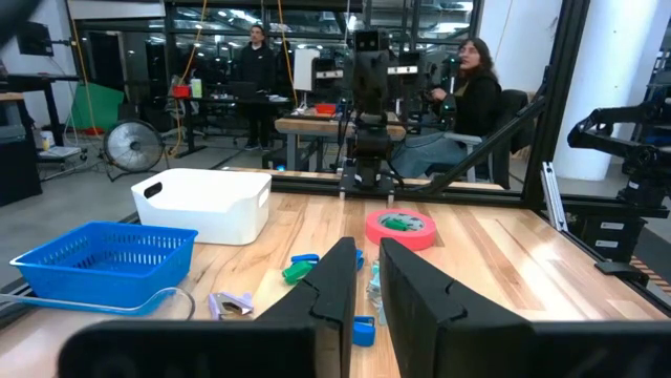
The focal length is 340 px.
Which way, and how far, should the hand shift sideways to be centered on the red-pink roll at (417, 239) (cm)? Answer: 11.4cm to the right
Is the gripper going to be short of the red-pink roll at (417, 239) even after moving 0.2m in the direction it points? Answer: yep
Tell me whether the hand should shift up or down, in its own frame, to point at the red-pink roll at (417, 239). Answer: down
